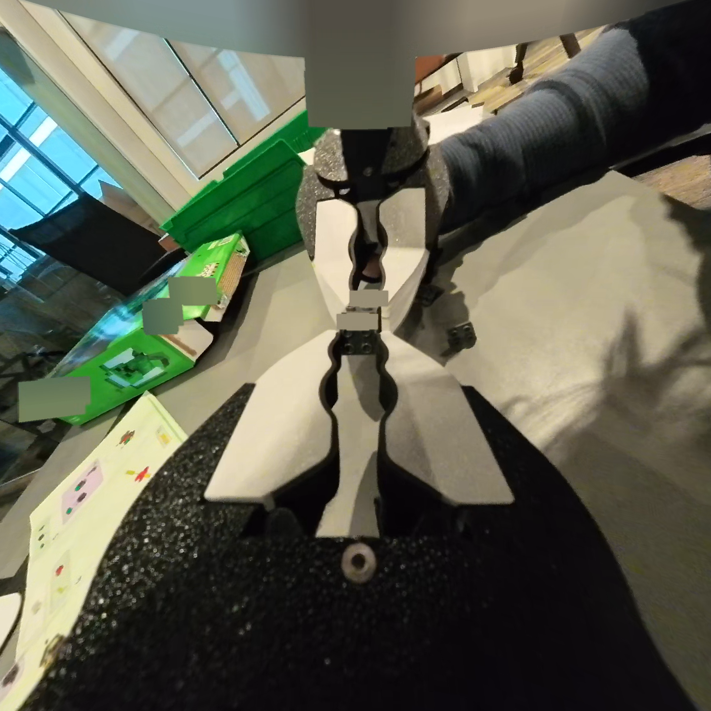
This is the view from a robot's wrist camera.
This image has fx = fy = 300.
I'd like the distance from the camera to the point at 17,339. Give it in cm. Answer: 294
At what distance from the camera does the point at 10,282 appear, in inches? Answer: 129
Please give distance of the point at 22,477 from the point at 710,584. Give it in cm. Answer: 370
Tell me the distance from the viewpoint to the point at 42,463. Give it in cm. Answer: 237
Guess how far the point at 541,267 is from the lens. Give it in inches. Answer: 8
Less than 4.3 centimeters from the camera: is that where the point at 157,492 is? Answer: nope
